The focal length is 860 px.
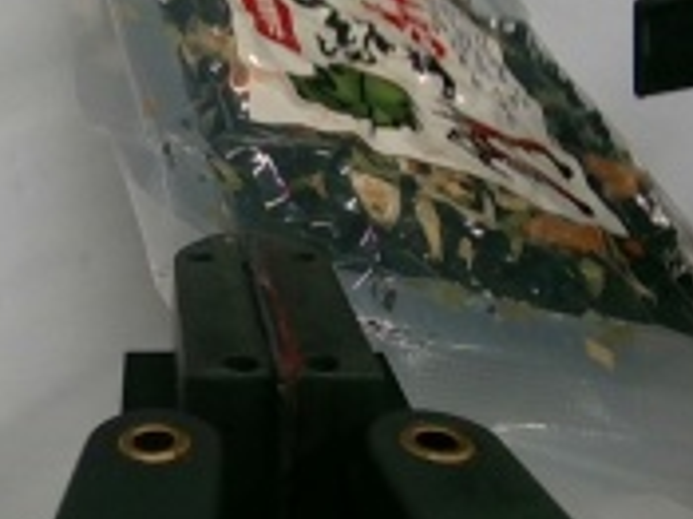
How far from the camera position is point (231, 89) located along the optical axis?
0.181 metres

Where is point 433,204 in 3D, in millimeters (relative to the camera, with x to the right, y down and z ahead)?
(17, -11, 185)

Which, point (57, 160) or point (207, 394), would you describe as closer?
point (207, 394)

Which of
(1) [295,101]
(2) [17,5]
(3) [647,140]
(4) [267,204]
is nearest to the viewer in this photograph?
(4) [267,204]

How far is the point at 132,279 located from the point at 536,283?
0.288ft

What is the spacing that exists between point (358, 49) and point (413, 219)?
0.063 metres

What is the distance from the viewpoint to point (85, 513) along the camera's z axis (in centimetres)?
6.1

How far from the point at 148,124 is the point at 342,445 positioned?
4.04 inches

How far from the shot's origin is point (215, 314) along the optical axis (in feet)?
0.299

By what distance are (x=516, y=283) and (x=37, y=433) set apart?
0.100m

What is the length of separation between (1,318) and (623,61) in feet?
0.903

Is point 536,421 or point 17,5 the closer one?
point 536,421

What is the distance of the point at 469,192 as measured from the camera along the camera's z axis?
19.5 centimetres

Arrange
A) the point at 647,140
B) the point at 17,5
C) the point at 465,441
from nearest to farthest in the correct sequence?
the point at 465,441
the point at 17,5
the point at 647,140

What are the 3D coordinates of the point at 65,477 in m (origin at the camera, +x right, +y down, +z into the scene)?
(-0.054, 0.042, 0.158)

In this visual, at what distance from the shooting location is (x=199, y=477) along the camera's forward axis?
67 millimetres

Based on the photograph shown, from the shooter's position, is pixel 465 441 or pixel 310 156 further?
pixel 310 156

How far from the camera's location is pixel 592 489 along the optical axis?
21.2 cm

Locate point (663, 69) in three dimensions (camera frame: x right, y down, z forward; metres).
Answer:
(0.070, -0.043, 0.215)

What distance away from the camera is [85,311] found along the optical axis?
0.607 feet

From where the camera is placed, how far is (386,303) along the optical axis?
0.519 feet

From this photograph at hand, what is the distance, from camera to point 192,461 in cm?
6.9

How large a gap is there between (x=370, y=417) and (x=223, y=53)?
12.6 cm
